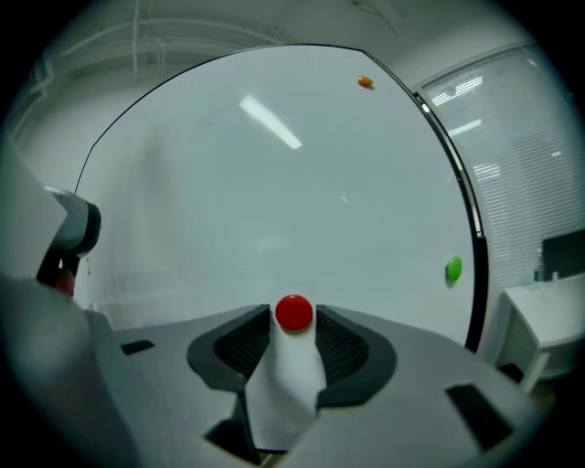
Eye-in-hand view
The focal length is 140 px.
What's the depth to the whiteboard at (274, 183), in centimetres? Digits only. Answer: 12.1
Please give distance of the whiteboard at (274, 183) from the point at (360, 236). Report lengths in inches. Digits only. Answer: 3.6
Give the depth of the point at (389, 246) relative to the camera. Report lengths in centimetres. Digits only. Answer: 11.1
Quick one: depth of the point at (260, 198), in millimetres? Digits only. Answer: 120
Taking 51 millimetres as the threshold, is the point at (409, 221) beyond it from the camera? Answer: Yes
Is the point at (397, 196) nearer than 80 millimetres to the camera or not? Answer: No
